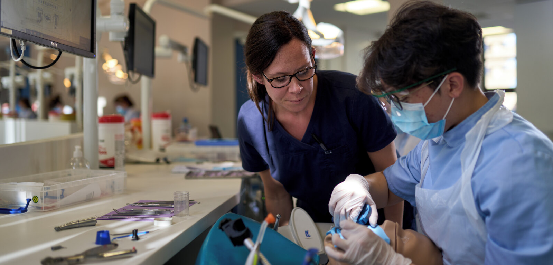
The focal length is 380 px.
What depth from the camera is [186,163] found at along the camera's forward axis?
8.40ft

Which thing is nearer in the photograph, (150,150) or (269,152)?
(269,152)

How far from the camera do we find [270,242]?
42.0 inches

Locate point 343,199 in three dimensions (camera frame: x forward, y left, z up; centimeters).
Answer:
(114, -20, -20)

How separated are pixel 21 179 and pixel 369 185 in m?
1.26

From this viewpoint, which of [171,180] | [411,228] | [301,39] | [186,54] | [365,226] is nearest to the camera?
[365,226]

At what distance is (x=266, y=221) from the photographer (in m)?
0.82

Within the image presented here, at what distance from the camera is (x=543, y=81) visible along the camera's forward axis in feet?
8.25

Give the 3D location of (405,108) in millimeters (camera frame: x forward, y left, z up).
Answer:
(1010, -339, 63)

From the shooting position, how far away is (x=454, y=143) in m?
1.03

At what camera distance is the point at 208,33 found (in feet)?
19.5

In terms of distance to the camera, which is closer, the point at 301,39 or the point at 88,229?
the point at 88,229

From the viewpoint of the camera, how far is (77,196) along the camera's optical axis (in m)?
1.37

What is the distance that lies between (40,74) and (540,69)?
4.37 metres

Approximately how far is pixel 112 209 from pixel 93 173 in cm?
35

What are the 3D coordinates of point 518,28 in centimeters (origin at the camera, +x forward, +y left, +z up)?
(264, -166, 71)

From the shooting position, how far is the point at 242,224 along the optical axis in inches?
37.1

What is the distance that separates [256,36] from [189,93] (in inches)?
195

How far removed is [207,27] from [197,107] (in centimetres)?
126

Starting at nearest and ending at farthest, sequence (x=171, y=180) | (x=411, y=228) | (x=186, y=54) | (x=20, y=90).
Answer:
(x=411, y=228) < (x=171, y=180) < (x=186, y=54) < (x=20, y=90)

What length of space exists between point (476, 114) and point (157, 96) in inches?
226

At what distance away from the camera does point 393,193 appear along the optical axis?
4.27 feet

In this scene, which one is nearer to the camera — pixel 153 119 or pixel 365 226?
pixel 365 226
